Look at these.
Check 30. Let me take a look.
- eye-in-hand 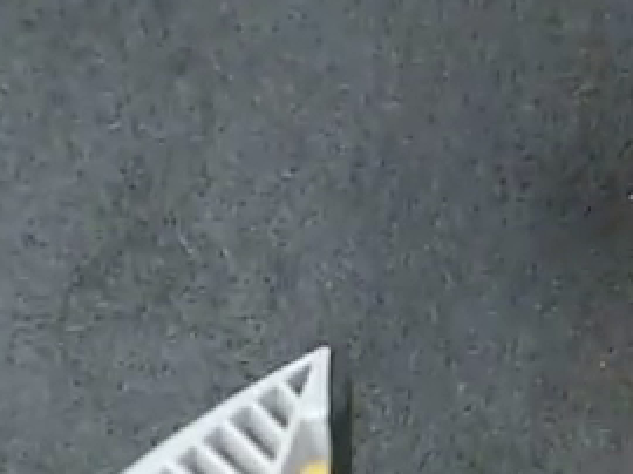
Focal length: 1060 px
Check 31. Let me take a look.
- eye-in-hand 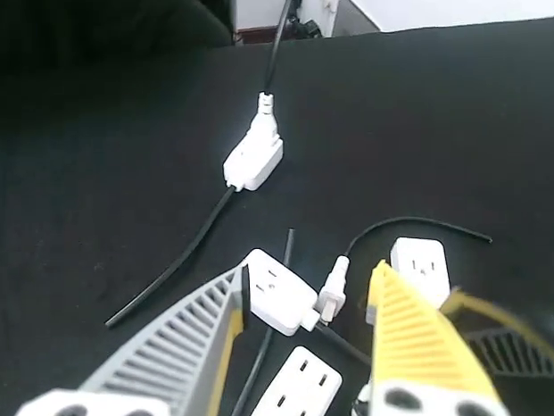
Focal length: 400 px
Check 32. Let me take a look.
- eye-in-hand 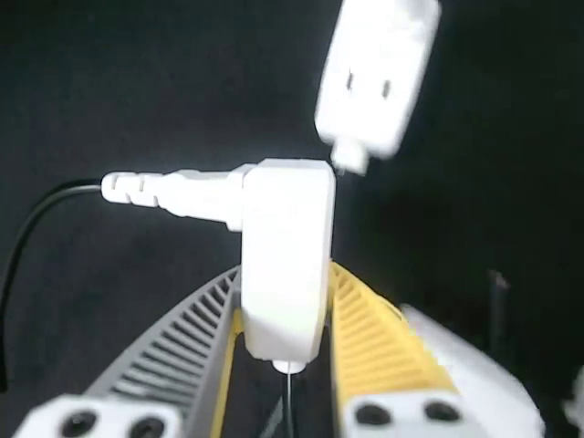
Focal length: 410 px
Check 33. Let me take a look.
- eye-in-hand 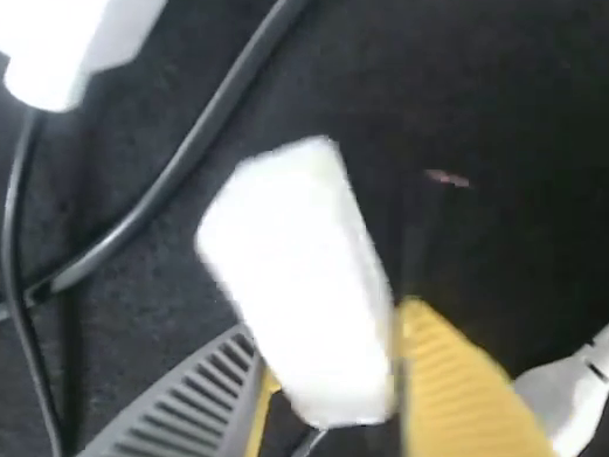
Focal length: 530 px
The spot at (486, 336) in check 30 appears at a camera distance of 174mm.
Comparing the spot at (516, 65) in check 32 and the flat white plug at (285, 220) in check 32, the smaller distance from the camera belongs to the flat white plug at (285, 220) in check 32.
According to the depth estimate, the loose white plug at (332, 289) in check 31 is 242mm from the camera.
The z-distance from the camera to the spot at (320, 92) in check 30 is 170mm.
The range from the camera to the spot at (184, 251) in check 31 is 269mm.
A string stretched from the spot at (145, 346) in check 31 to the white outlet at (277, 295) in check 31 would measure 152mm.
